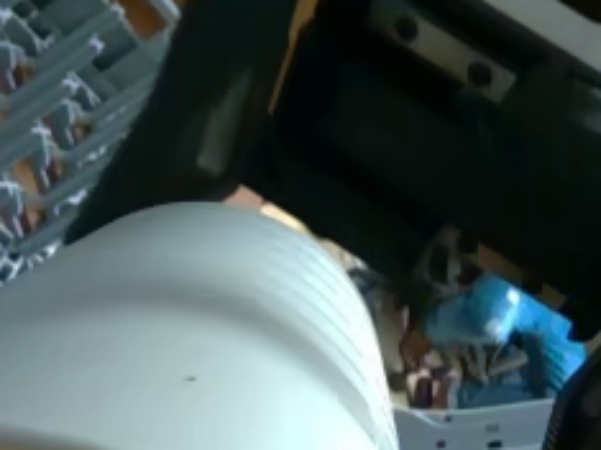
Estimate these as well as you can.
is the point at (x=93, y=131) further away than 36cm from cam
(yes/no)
yes
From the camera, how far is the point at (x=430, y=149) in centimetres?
18.2cm
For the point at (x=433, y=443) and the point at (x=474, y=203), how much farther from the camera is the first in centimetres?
26.0cm
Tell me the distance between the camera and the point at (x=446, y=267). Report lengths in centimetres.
18.7cm
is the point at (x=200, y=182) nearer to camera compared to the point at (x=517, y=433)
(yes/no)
yes
